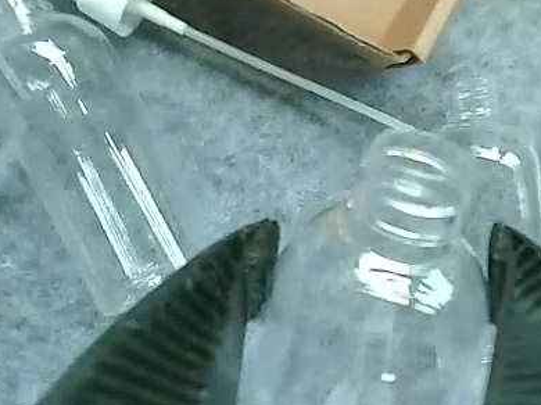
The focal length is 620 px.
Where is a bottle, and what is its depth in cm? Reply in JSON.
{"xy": [63, 108], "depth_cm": 22.3}
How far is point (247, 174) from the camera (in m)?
0.23
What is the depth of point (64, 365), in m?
0.22
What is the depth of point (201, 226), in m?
0.23
